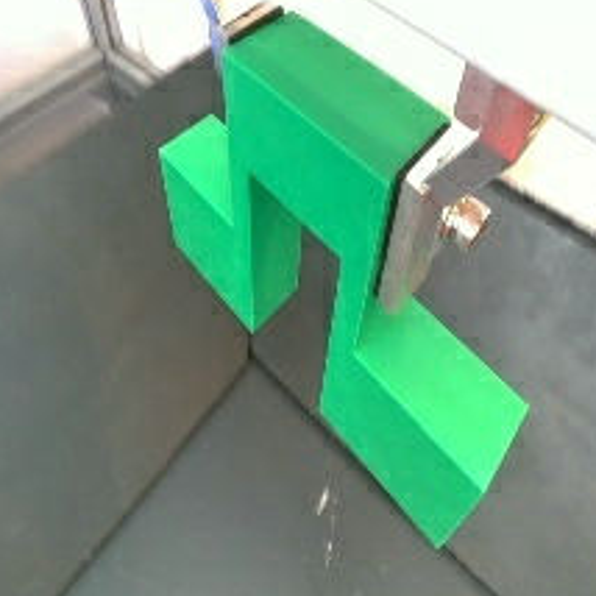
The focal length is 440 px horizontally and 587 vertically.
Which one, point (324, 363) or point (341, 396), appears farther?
point (324, 363)

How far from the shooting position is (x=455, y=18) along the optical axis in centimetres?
7.2

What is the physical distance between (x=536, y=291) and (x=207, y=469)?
0.284 metres

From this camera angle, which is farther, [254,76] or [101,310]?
[101,310]

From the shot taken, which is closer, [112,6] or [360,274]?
[360,274]

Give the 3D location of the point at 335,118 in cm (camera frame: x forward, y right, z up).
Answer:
(12.2, 1.1, 3.8)

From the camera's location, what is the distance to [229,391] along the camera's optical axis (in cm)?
41.7

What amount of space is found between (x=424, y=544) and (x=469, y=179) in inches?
12.22

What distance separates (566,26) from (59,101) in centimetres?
79.1

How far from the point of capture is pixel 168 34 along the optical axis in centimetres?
71.5

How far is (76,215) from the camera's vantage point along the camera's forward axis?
332 millimetres

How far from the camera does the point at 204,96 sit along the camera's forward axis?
1.302ft

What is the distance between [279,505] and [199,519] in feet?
0.221

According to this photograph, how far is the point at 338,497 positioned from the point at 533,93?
1.106 feet

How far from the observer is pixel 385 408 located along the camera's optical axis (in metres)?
0.153

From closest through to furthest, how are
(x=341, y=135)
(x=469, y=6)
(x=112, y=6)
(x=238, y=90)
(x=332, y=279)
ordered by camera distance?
(x=469, y=6) → (x=341, y=135) → (x=238, y=90) → (x=332, y=279) → (x=112, y=6)

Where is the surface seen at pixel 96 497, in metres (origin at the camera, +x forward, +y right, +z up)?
(0.339, -0.159, -0.117)

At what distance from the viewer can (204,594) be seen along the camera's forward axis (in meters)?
0.332

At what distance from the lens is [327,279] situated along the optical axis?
0.388 m

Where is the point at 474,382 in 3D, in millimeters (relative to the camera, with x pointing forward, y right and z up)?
(152, 61, -22)

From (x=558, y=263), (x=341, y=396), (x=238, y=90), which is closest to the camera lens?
(x=238, y=90)

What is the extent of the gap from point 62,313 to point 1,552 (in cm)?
13.1

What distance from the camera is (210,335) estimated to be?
0.401 meters
